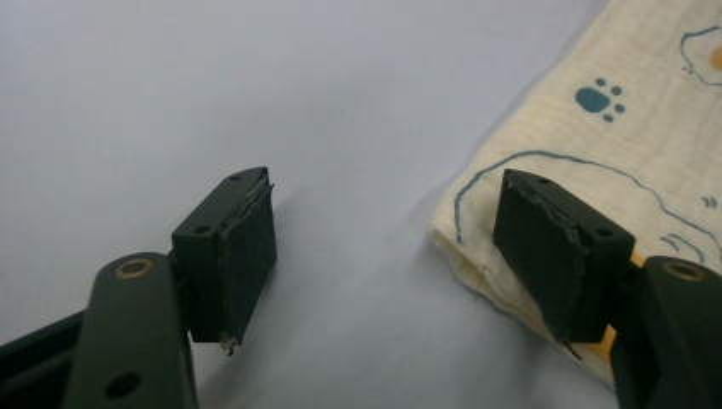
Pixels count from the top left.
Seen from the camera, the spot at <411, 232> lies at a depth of 10.9cm.
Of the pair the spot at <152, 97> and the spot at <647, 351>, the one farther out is the spot at <152, 97>.
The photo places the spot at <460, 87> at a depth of 13.5cm.
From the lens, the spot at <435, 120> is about 12.8cm away.
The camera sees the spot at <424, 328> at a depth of 9.7cm.
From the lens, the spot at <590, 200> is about 9.8cm away.
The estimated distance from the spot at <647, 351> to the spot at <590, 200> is 5.0cm.
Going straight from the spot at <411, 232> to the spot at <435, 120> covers 4.4cm.
